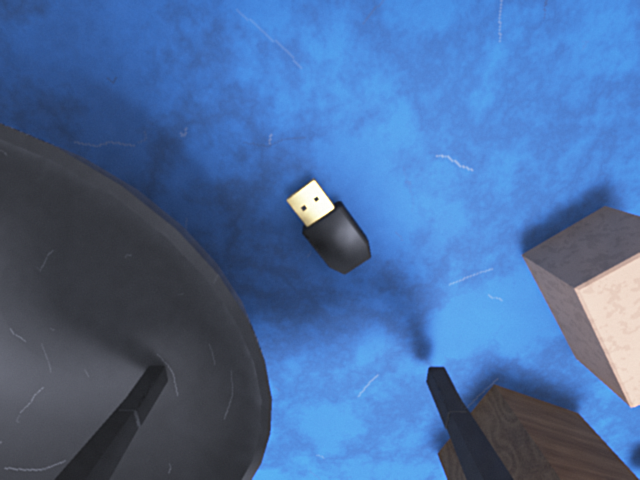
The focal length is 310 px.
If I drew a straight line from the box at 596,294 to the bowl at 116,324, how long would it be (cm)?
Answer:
17.1
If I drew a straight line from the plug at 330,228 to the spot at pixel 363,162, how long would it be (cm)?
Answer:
2.6
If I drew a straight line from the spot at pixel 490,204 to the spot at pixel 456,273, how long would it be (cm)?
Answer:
3.0
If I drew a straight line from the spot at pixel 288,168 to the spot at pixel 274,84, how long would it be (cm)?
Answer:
2.6
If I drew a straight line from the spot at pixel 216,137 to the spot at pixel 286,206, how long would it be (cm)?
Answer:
3.3
